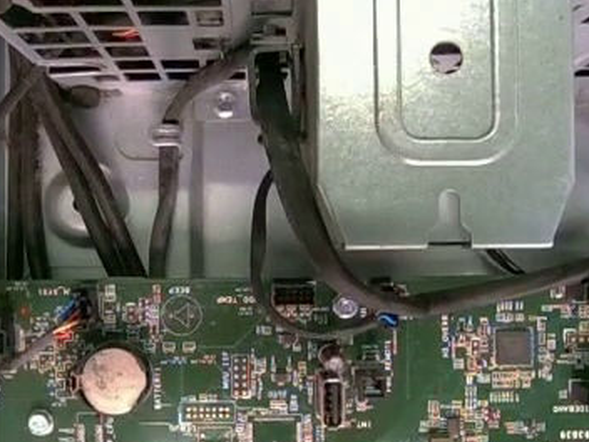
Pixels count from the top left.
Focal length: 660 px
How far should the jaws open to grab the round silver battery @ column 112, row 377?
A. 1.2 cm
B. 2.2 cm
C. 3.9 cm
B. 2.2 cm
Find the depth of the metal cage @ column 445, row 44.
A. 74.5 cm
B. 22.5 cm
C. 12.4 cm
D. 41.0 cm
C. 12.4 cm
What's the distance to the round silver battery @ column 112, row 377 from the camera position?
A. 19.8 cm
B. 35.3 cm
A. 19.8 cm
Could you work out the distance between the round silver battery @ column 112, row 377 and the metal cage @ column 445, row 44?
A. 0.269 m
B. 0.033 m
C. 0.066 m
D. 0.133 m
D. 0.133 m
